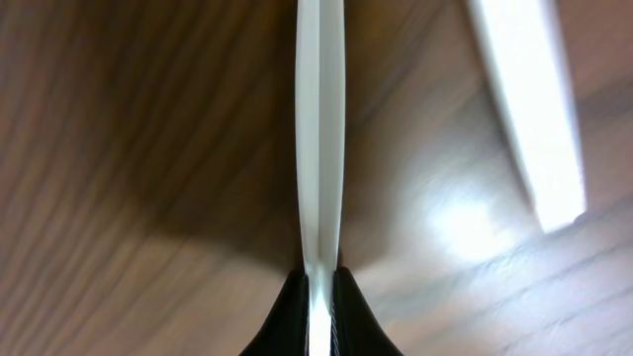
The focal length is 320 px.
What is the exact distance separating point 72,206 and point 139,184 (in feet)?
0.082

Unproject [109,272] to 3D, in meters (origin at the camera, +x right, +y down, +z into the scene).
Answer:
(-0.068, 0.032, 0.106)

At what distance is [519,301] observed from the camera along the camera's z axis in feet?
0.325

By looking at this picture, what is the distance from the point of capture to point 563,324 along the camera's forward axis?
0.102m

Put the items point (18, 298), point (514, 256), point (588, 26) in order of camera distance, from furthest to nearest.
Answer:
1. point (18, 298)
2. point (514, 256)
3. point (588, 26)

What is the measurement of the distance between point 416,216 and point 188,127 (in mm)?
66

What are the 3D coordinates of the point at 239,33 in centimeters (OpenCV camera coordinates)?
(-1.7, -3.3, 7.3)

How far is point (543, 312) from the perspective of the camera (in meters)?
0.100

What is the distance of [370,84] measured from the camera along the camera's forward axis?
0.249ft

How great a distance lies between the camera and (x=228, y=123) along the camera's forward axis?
0.082 meters

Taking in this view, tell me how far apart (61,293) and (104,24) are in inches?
3.70

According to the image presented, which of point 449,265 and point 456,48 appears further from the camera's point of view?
point 449,265

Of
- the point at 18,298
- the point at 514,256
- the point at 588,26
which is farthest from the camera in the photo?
the point at 18,298

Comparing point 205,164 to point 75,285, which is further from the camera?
point 75,285

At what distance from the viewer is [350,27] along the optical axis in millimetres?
71

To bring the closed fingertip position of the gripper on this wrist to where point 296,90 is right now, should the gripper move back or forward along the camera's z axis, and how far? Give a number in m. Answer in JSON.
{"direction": "back", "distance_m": 0.018}

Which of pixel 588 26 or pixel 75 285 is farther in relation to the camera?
pixel 75 285

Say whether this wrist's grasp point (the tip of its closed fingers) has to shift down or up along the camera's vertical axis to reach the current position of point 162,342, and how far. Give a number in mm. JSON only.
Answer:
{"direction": "down", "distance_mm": 27}

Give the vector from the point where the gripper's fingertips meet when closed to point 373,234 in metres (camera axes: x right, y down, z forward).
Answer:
(0.018, -0.018, -0.002)

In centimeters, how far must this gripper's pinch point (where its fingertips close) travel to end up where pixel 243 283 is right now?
2.4

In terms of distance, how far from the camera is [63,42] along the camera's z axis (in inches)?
3.03

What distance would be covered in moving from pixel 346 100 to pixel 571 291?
90mm

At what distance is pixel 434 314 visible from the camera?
104mm

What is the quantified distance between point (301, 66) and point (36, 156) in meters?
0.081

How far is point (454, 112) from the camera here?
7.8cm

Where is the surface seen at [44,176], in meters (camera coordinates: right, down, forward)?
(-0.079, 0.000, 0.093)

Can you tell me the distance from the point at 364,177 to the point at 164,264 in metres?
0.070
